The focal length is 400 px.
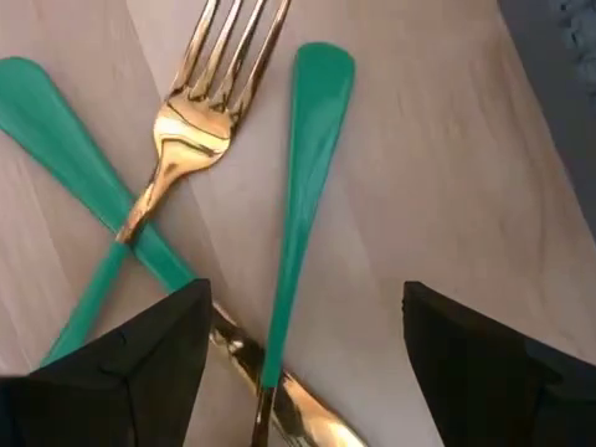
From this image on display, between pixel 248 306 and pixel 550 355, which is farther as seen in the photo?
pixel 248 306

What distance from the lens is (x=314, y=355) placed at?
0.449ft

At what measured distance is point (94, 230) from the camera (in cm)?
12.9

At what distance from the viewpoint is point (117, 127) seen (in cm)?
13.1

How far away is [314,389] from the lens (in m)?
0.14

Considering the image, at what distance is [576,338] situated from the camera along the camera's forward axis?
0.490 ft

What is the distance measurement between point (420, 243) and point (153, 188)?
3.67 inches

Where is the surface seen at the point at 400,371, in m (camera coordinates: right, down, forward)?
(0.035, 0.051, 0.141)

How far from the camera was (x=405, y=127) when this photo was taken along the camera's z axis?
14.4cm

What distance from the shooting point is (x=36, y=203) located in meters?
0.13

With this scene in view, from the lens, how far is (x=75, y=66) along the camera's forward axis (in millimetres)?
130

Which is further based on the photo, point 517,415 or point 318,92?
point 318,92

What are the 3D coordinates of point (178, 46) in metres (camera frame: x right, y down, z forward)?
(-0.041, -0.061, 0.135)

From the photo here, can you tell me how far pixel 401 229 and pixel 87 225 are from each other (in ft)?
0.35

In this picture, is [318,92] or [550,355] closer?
[550,355]

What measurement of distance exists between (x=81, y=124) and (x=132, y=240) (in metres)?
0.04

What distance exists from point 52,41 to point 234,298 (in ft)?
0.35
